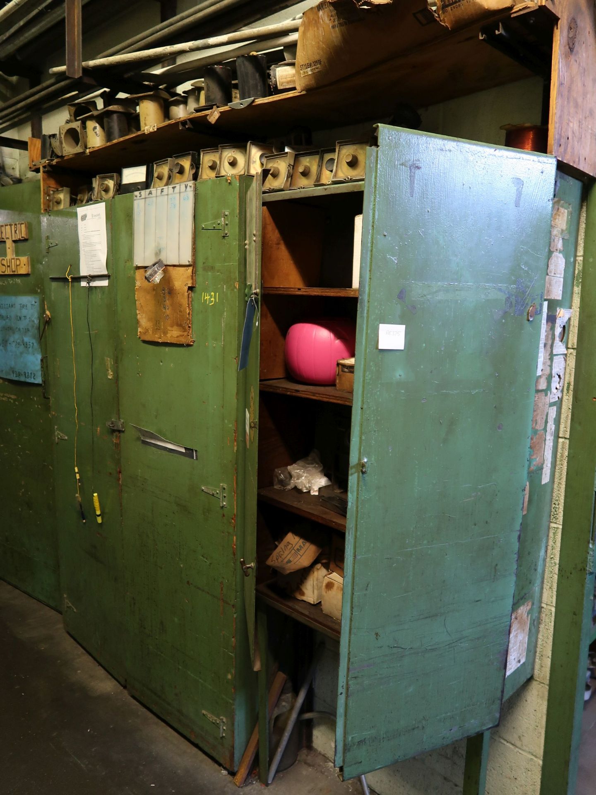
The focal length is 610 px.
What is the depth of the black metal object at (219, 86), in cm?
211.1
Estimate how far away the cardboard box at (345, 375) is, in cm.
176.4
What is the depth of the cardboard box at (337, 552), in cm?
202.0
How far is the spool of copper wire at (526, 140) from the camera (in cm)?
160.1
